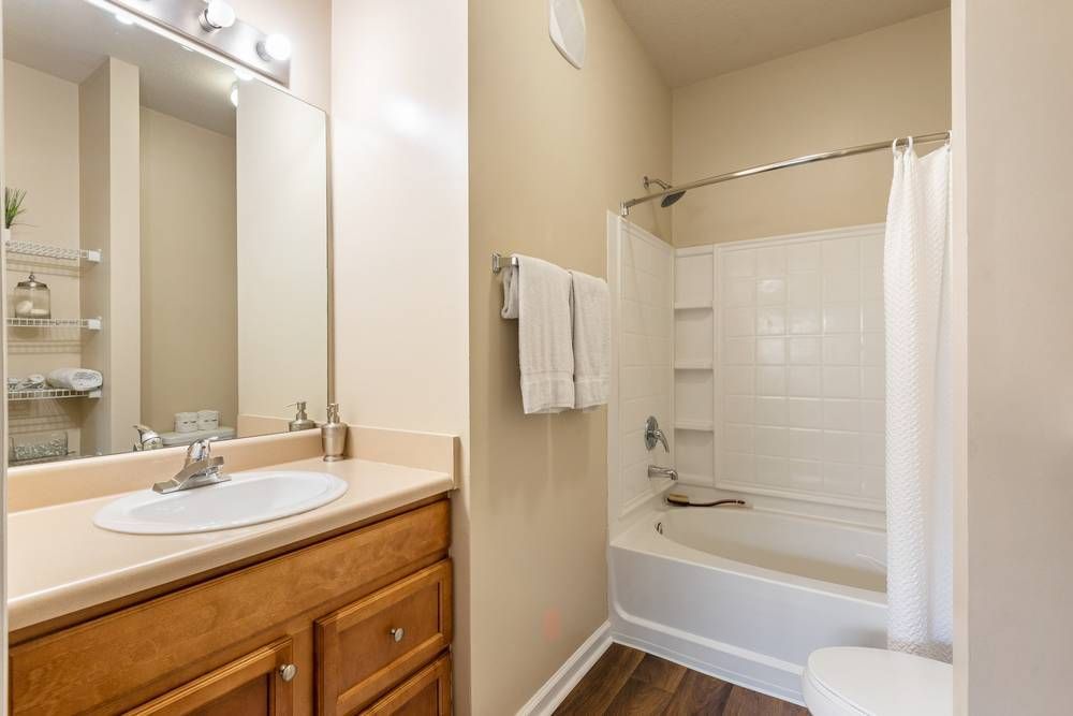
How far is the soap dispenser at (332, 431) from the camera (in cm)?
161.0
